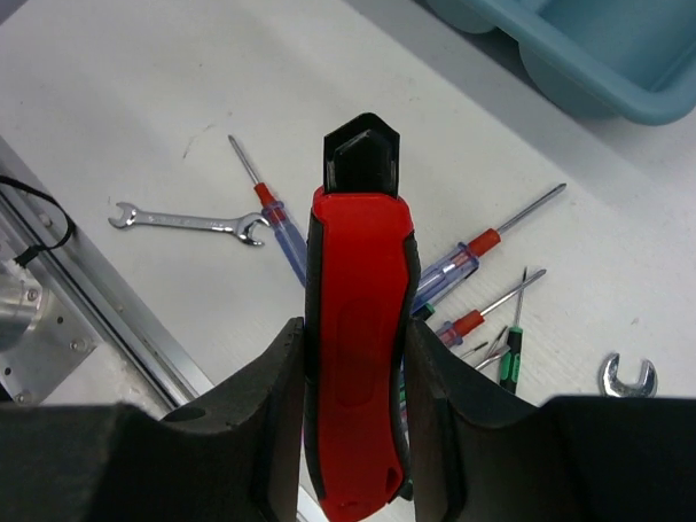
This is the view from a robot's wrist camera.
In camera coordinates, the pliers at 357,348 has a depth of 13.3 centimeters.
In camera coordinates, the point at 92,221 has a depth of 40.9 centimeters.
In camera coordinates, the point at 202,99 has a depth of 41.8 centimeters.
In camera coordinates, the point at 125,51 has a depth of 44.1 centimeters.
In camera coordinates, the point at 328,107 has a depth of 39.9 centimeters.
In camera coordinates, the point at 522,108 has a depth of 37.5 centimeters.
